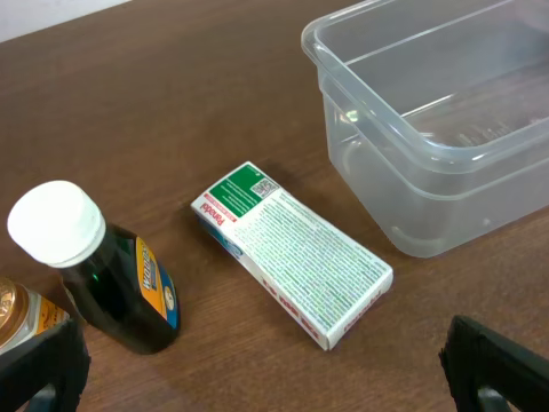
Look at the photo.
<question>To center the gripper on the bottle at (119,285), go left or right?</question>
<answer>Left.</answer>
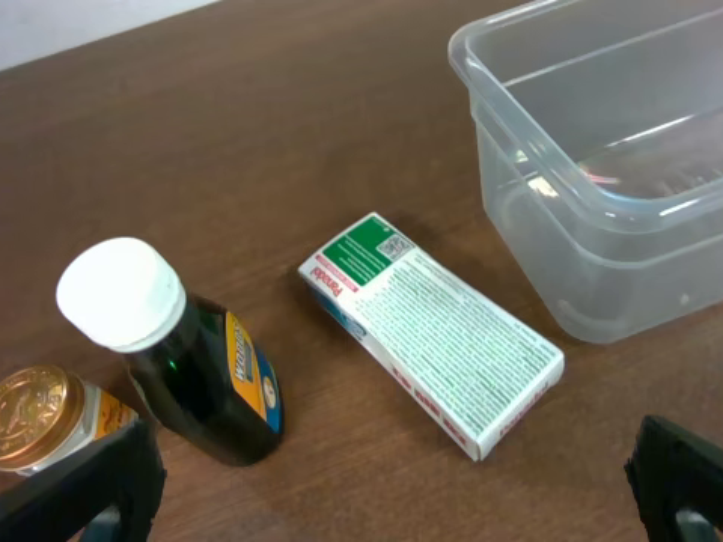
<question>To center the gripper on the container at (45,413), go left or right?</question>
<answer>Left.</answer>
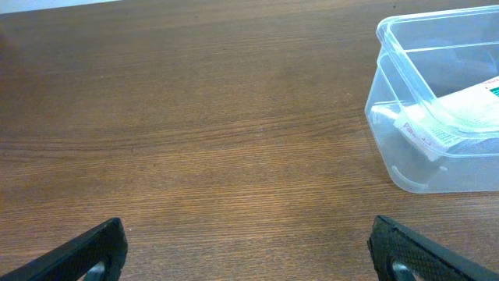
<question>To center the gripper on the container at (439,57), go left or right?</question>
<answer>Right.</answer>
